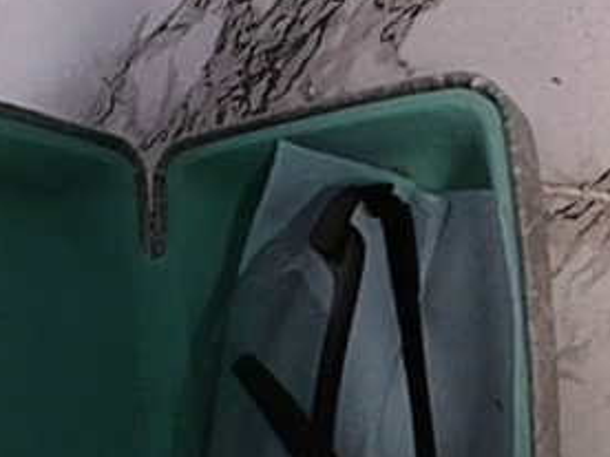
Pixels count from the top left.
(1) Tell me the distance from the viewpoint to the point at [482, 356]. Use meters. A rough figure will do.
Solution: 0.11 m
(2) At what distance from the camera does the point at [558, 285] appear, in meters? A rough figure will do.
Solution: 0.11 m
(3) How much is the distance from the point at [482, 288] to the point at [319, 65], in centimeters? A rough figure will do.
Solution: 5 cm
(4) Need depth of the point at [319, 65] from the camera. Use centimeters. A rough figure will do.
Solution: 14 cm
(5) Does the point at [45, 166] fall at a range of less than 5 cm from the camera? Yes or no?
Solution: no
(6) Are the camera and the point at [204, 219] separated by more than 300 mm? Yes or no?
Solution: no
